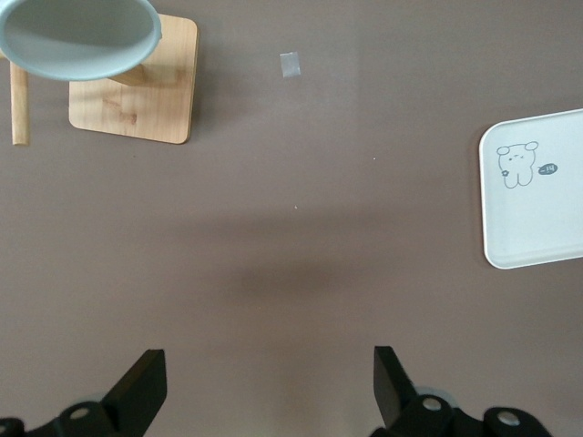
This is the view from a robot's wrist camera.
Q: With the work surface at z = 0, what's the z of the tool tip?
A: The tips are 36.1 cm up.
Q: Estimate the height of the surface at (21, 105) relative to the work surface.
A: Its height is 23.7 cm.
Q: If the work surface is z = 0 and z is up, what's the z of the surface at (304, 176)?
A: It's 0.0 cm up.
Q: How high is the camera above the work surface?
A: It's 50.8 cm up.
